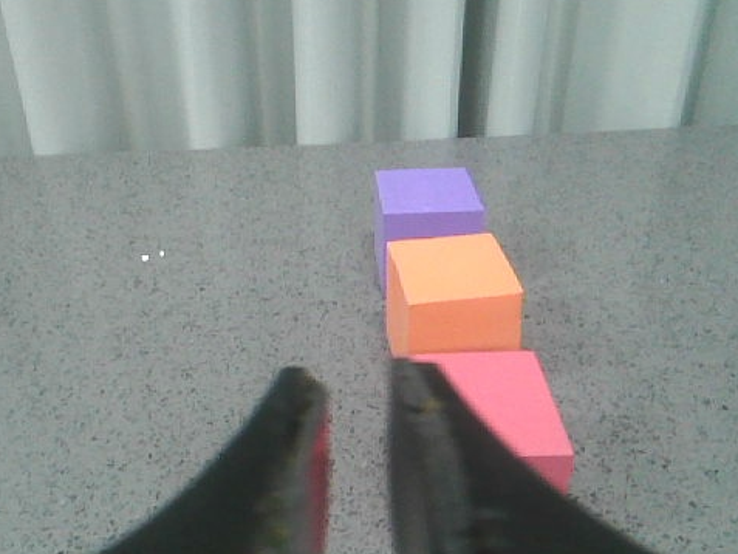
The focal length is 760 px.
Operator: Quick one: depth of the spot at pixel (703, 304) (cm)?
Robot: The spot at pixel (703, 304) sits about 47.5 cm away.
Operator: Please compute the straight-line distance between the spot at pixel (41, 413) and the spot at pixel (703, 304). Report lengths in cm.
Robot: It comes to 38.7 cm.
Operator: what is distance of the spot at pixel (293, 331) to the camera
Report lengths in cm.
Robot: Approximately 45.3 cm.
